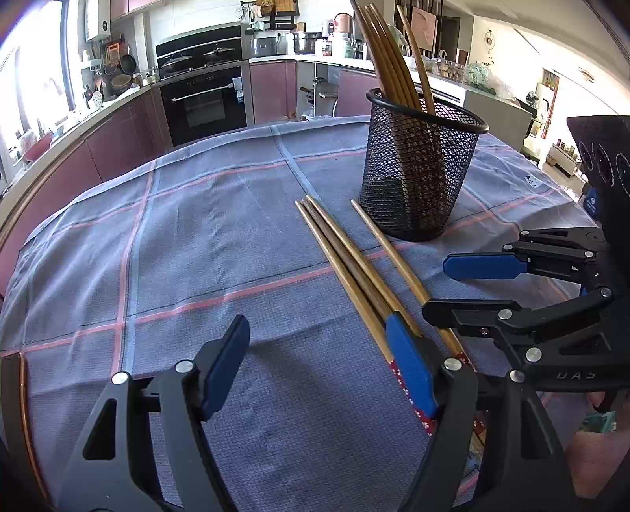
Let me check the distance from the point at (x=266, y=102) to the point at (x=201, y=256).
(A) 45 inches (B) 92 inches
B
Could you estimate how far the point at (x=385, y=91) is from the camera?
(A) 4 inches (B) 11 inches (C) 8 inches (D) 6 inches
D
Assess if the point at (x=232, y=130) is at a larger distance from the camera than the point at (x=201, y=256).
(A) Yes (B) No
A
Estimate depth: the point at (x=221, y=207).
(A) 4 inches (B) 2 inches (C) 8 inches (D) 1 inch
C
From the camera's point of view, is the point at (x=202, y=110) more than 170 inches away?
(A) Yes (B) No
B
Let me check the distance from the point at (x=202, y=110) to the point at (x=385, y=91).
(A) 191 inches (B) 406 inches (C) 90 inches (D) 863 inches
C
